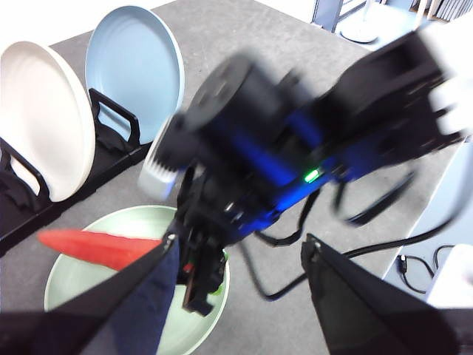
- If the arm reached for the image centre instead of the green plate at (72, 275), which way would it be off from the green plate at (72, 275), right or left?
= right
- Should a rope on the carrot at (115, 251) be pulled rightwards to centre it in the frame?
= yes
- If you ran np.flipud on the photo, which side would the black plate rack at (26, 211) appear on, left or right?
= left
